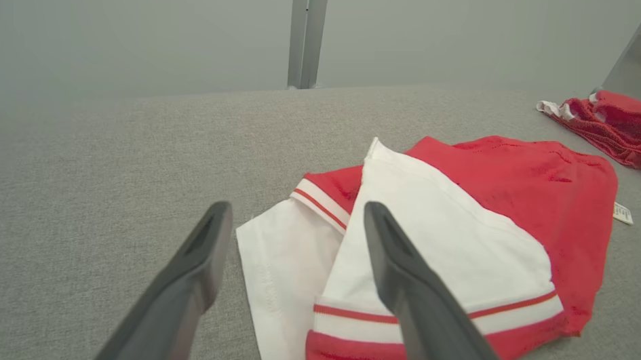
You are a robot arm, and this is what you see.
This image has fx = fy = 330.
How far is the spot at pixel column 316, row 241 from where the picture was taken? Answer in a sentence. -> The spot at pixel column 316, row 241 is at a depth of 22.2cm.
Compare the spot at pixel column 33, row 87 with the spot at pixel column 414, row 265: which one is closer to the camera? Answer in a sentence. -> For the spot at pixel column 33, row 87 versus the spot at pixel column 414, row 265, closer to the camera is the spot at pixel column 414, row 265.
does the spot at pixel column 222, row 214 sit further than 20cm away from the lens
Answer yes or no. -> No.
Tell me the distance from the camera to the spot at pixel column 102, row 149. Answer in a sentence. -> From where the picture was taken, the spot at pixel column 102, row 149 is about 29.5cm away.
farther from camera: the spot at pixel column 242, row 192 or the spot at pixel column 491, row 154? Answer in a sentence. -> When the spot at pixel column 242, row 192 and the spot at pixel column 491, row 154 are compared by camera distance, the farther is the spot at pixel column 491, row 154.
